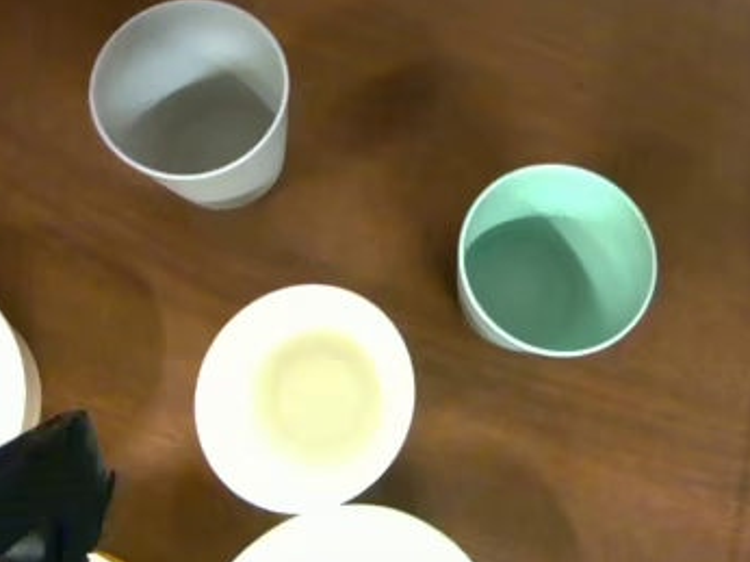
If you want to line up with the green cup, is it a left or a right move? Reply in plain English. Should be right.
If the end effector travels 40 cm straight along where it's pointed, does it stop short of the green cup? no
